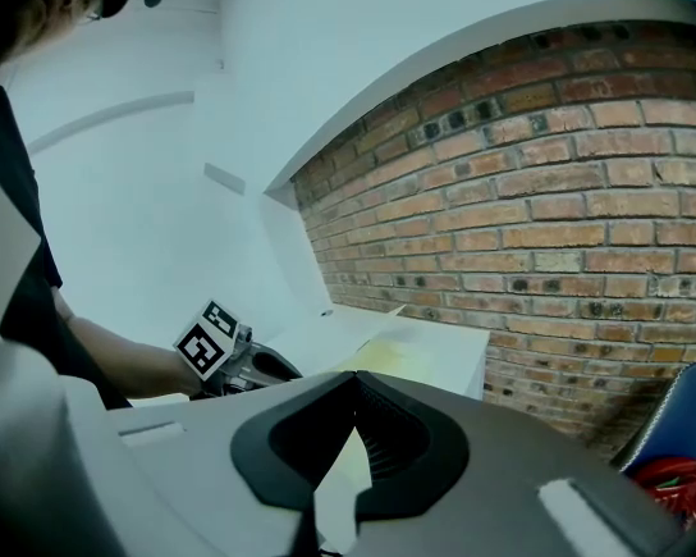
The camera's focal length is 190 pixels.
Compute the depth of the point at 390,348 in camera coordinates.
approx. 57.3 cm
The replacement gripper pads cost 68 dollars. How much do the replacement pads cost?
The replacement gripper pads cost 68 dollars.
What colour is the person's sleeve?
Black
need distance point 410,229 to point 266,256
approx. 71.5 cm
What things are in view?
A brick wall, a white table, a person's arm, a gripper with black-and-white markers, and something yellow on the table.
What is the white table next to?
The brick wall
